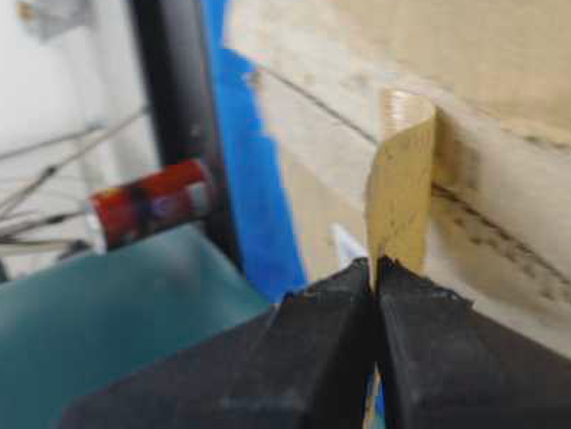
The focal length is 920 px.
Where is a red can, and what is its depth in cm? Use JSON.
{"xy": [178, 195], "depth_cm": 81.2}
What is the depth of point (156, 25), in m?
0.79
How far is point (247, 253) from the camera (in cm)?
76.1
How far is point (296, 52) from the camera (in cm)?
23.0
